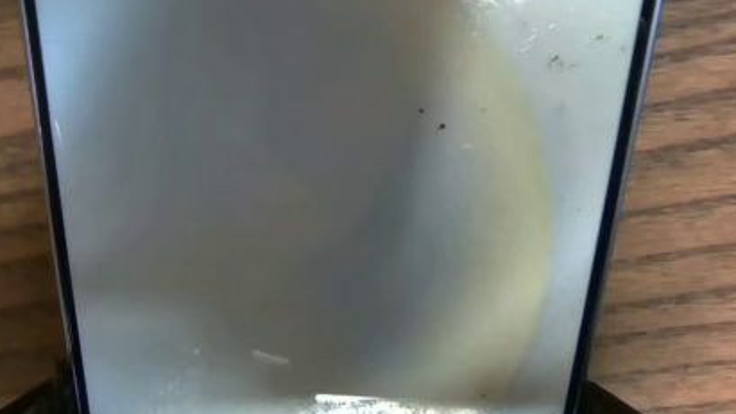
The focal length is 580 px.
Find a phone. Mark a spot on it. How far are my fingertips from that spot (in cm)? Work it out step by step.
Where the fingertips would meet: pixel (326, 408), depth: about 9.5 cm
Phone: pixel (341, 54), depth: about 7.2 cm
Forward = object depth - fingertip depth = 7.2 - 9.5 = -2.3 cm
Right of the fingertips: about 0.2 cm
Down from the fingertips: about -5.2 cm
Total distance = sqrt(forward^2 + right^2 + down^2) = sqrt((-2.3)^2 + 0.2^2 + (-5.2)^2) = 5.7 cm
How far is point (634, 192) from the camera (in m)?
0.083
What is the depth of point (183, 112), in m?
0.074
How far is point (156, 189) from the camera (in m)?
0.078
